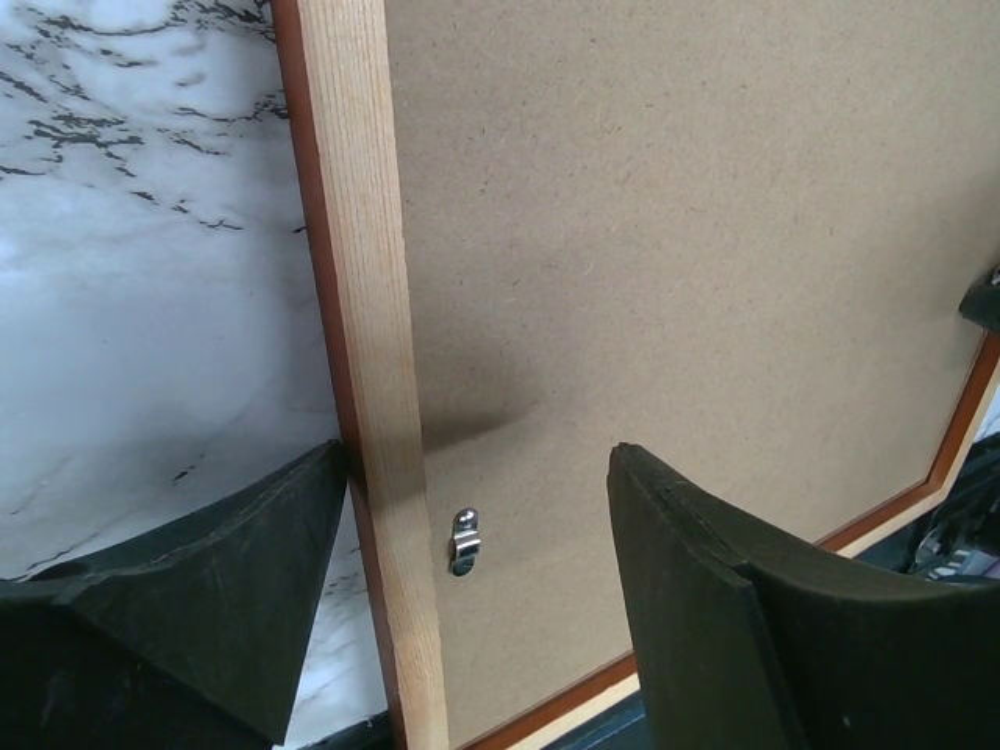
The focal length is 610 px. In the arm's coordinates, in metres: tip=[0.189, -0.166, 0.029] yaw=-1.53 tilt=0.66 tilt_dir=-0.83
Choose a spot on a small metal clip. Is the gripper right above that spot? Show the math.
Small metal clip: at (466, 542)
Spot straight below the gripper: (449, 430)
Gap right in the image ≈ 0.003 m
Gap up in the image ≈ -0.040 m
Image right, in the arm's axes = (cos(yaw), sin(yaw)) = (cos(-1.53), sin(-1.53)) = (0.041, -0.999)
Image up, in the arm's axes = (-sin(yaw), cos(yaw)) = (0.999, 0.041)
Move = gap right · image right + gap up · image up = 0.003 · (0.041, -0.999) + (-0.040) · (0.999, 0.041) = (-0.040, -0.005) m
Target = tip + move = (0.189, -0.166) + (-0.040, -0.005) = (0.149, -0.171) m
Length of the move = √((-0.040)² + (-0.005)²) = 0.040 m
Lined up (within 0.02 m)? 0.040 ≥ 0.02, so no
